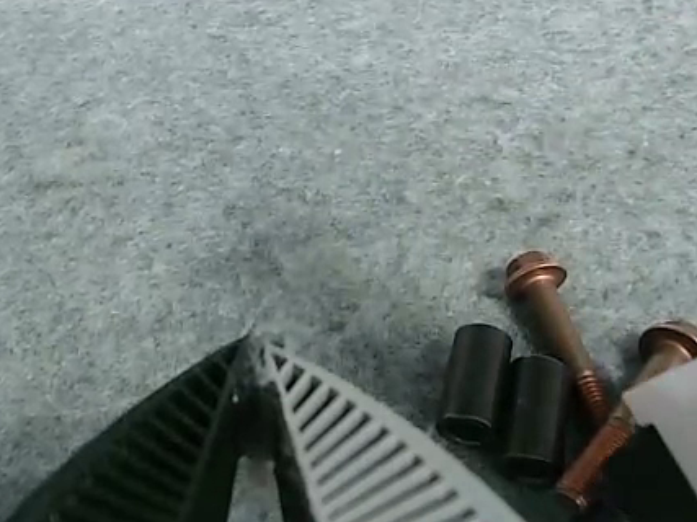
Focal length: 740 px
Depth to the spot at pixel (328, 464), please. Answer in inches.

4.0

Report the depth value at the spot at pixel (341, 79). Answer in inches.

13.6

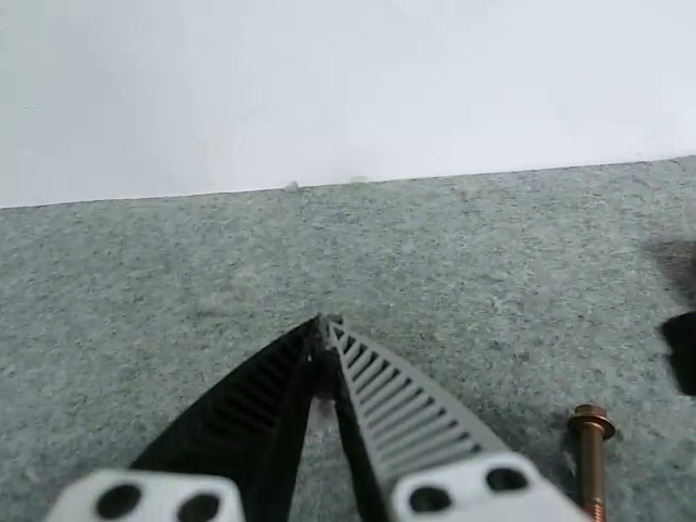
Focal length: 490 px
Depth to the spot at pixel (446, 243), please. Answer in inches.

14.8

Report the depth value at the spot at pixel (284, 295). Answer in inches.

13.0

